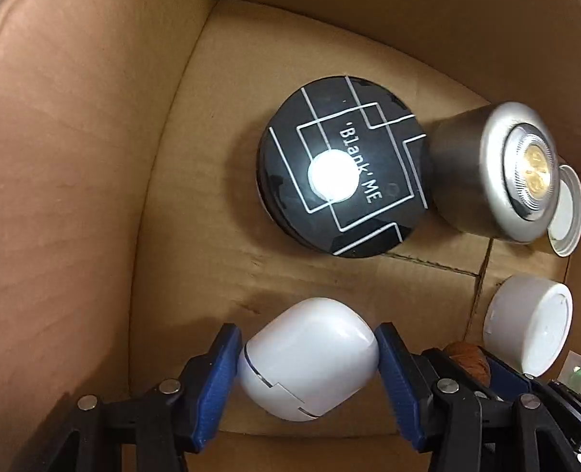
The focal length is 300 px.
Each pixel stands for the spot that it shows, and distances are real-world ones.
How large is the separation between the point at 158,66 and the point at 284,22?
0.242 feet

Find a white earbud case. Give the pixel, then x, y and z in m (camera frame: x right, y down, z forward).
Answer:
(309, 362), at (0.006, 0.044, 0.095)

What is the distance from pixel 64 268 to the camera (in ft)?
0.21

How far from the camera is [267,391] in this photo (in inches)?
3.83

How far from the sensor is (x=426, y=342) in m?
0.15

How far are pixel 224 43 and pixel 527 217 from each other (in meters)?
0.17

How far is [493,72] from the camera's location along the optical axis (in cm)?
11.8

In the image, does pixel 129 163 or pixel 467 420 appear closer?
pixel 467 420

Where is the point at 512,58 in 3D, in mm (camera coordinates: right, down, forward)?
(112, -95, 99)

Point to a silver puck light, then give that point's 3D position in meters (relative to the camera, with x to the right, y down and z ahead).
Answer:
(492, 172), at (0.080, -0.027, 0.096)

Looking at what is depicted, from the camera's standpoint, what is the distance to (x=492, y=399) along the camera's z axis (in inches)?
2.46

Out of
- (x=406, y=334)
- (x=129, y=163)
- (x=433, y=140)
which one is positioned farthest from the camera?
(x=406, y=334)

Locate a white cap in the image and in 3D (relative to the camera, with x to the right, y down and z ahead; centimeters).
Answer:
[528, 326], at (13.8, 5.1, 12.4)

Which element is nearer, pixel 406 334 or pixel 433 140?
pixel 433 140

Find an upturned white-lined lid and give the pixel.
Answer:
[566, 213]

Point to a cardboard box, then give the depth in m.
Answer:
(64, 165), 0.055 m

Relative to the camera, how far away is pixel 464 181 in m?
0.11

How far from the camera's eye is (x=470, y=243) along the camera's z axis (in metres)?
0.15

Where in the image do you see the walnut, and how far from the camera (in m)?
[468, 355], 0.135 m

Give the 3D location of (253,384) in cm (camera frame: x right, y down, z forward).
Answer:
(-1.4, 5.4, 9.8)

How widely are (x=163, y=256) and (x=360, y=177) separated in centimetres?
9.2

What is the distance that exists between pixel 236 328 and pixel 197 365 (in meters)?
0.03

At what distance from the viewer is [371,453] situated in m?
0.14
